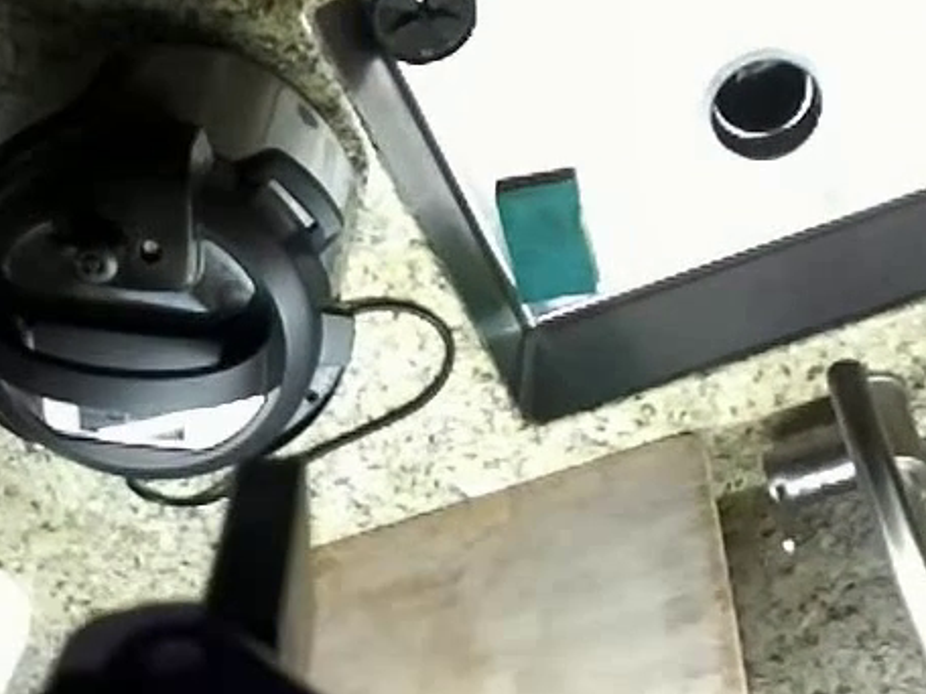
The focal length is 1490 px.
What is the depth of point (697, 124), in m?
1.244
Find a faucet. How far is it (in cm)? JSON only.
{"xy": [892, 512], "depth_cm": 83.4}
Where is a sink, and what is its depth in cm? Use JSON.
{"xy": [862, 279], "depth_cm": 119.2}
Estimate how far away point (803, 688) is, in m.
1.049
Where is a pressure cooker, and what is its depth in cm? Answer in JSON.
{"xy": [128, 291], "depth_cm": 86.0}
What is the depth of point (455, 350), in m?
1.182
